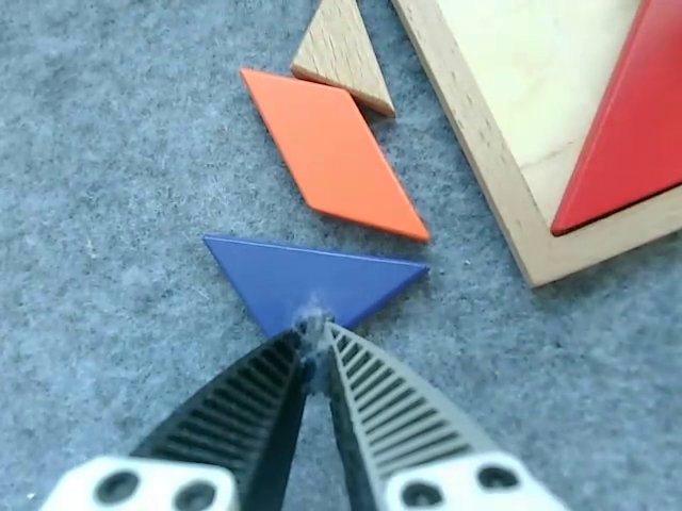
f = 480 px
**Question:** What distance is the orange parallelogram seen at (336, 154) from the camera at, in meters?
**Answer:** Approximately 0.135 meters.

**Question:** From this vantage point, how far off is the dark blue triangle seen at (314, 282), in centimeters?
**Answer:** Approximately 13.3 centimeters.

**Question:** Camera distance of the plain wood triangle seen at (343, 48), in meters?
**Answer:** Approximately 0.138 meters.

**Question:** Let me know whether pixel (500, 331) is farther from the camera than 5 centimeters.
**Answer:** Yes.

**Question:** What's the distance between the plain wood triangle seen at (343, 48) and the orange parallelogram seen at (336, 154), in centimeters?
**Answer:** Approximately 3.1 centimeters.

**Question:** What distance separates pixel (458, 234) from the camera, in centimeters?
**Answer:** Approximately 13.6 centimeters.

